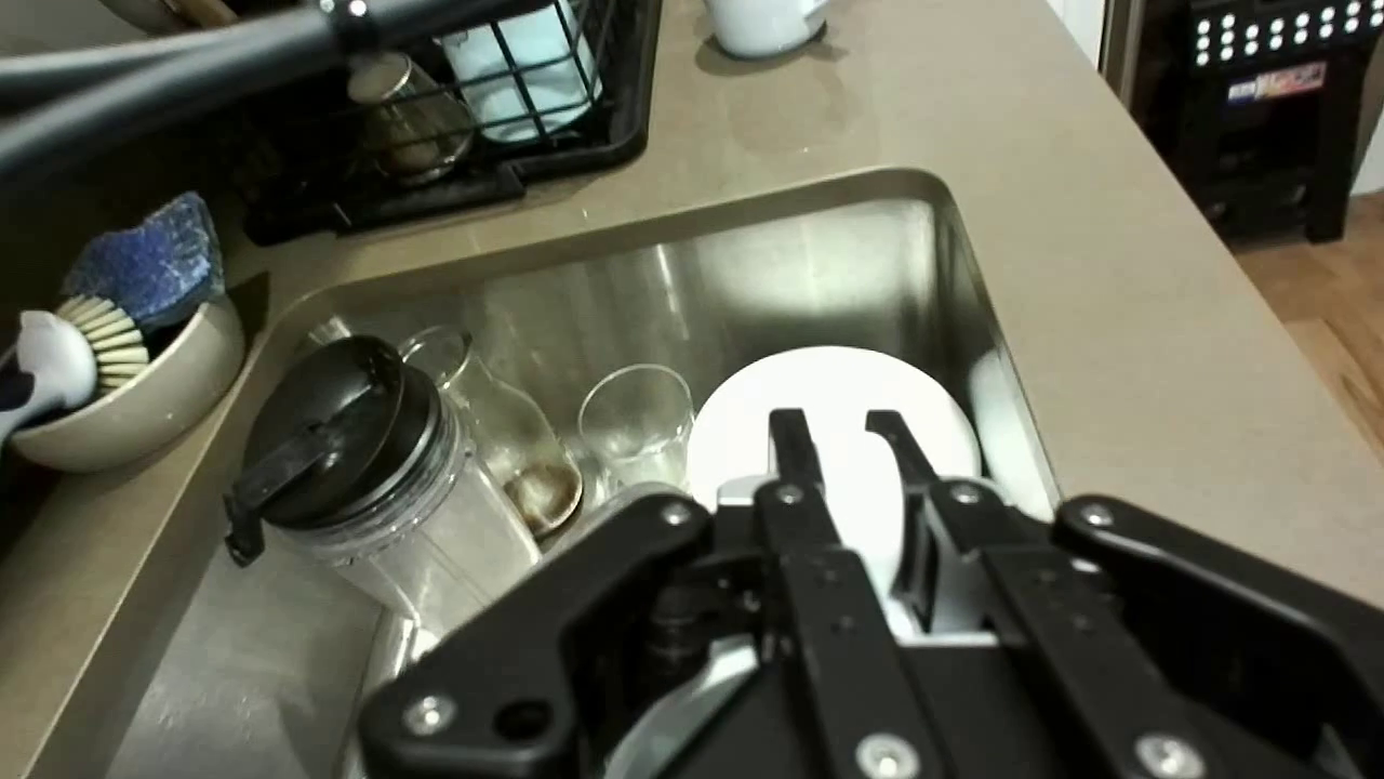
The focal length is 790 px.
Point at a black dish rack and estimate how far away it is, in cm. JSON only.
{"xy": [315, 187], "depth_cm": 52.5}
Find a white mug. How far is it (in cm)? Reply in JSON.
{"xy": [771, 36], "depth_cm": 52.2}
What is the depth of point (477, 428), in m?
0.50
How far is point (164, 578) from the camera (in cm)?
37.3
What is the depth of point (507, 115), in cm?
48.0
